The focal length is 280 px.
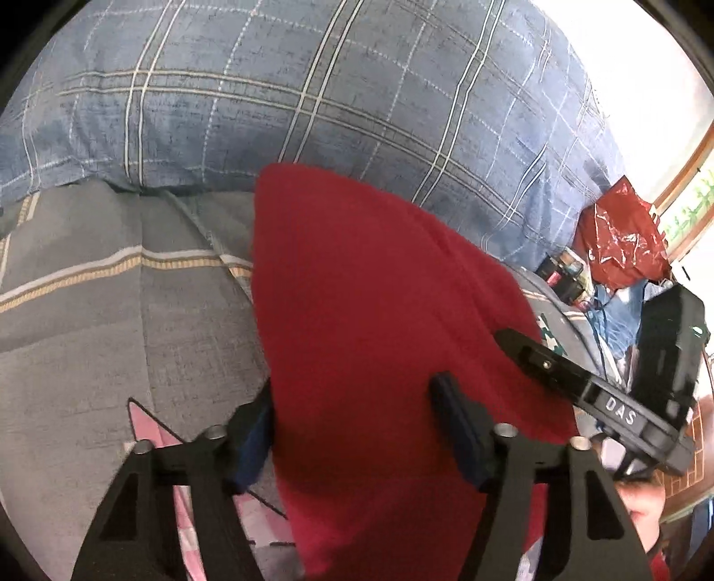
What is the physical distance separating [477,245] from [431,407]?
335 mm

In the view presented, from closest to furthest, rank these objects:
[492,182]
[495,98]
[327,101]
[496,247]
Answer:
[327,101] < [495,98] < [492,182] < [496,247]

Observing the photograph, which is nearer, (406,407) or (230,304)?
(406,407)

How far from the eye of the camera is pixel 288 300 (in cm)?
11.5

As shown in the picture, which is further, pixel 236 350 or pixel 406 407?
pixel 236 350

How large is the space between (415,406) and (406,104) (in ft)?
0.861

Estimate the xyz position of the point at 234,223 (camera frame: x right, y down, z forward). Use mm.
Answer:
(-102, -66, 202)

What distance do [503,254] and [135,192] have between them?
508 mm

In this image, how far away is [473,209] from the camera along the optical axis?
1.066 ft

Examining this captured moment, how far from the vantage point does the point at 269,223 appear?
0.137m

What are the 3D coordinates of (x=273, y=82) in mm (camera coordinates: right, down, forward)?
(-71, -181, 163)

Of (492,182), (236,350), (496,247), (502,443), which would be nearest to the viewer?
(502,443)

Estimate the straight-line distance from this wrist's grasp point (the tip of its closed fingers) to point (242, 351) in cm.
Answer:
6.4

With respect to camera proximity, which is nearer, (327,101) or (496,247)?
(327,101)

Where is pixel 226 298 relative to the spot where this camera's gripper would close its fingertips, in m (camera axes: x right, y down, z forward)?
(-0.080, -0.038, 0.022)

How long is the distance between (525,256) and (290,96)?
438 millimetres

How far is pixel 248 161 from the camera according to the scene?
209 millimetres

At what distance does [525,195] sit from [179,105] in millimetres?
430

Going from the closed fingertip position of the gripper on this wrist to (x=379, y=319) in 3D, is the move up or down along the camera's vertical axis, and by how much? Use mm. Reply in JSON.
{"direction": "up", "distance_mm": 28}

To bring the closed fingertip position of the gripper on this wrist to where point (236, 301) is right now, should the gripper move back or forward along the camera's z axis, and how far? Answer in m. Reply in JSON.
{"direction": "forward", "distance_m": 0.024}

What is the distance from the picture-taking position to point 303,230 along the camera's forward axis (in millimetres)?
133

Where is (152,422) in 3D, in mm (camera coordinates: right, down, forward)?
(-97, 55, 93)

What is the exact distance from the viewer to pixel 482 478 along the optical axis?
60mm

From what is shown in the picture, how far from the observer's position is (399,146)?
242mm

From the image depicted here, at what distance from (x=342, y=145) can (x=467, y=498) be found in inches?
10.61

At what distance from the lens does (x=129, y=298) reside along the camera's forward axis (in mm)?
118

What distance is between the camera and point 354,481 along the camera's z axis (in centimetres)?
8.3
